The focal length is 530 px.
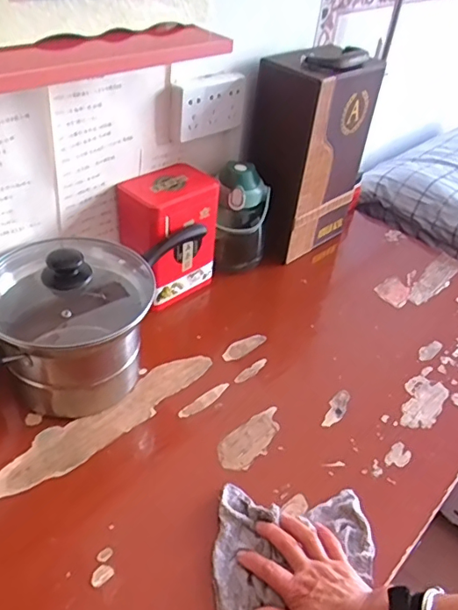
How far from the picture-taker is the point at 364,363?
82.1 centimetres

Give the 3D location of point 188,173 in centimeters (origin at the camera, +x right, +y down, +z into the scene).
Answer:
(-6.4, -20.9, 83.3)

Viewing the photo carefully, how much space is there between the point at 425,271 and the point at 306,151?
0.354 m

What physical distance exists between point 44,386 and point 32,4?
1.403 ft

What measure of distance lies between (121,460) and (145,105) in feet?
1.597

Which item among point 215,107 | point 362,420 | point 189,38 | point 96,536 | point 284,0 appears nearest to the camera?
point 96,536

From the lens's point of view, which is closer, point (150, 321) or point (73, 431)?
point (73, 431)

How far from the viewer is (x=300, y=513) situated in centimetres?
62.7

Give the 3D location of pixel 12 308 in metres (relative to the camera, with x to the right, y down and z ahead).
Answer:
(-0.278, 0.004, 0.682)

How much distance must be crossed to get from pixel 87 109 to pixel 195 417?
1.415 ft

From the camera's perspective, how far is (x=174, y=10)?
0.652m

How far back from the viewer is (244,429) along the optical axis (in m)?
0.706

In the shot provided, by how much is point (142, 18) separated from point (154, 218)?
0.255 metres

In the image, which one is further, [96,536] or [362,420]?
[362,420]

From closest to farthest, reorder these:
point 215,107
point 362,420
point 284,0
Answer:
point 362,420 < point 215,107 < point 284,0

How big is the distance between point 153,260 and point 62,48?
329 millimetres

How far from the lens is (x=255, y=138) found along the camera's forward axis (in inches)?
35.43

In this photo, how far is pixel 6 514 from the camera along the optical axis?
1.941 ft

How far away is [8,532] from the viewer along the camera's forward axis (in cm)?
57.6

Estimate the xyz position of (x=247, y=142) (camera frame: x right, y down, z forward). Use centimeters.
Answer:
(3.3, -28.3, 91.4)

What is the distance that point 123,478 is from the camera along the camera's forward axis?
2.117 feet

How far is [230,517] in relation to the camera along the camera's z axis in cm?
59.7

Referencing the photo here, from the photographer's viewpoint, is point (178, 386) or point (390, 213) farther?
point (390, 213)
